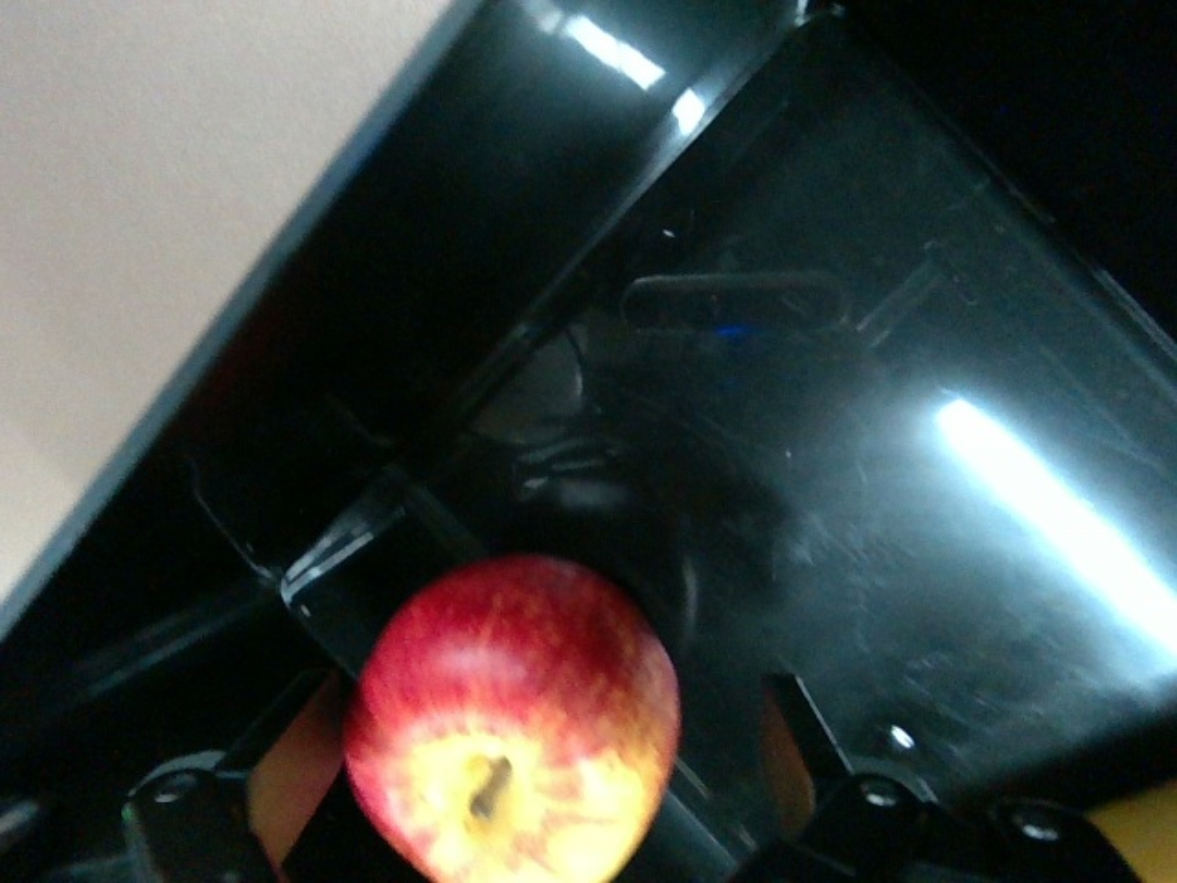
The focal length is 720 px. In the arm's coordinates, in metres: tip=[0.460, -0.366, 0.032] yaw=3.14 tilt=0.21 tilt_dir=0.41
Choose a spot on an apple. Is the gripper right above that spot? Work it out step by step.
Apple: pixel (512, 722)
Going straight down, the gripper lands at: (549, 718)
Offset right in the picture ≈ 0.001 m
Offset up in the picture ≈ 0.017 m
Picture right, in the arm's axes = (cos(yaw), sin(yaw)) = (cos(3.14), sin(3.14)) = (-1.000, 0.002)
Picture up, in the arm's axes = (-sin(yaw), cos(yaw)) = (-0.002, -1.000)
Move = offset right × picture right + offset up × picture up = 0.001 × (-1.000, 0.002) + 0.017 × (-0.002, -1.000) = (-0.001, -0.017) m
Goal = tip + move = (0.460, -0.366) + (-0.001, -0.017) = (0.459, -0.383) m
Distance to move = √((-0.001)² + (-0.017)²) = 0.017 m
Lined up (within 0.02 m)? 0.017 < 0.02, so yes
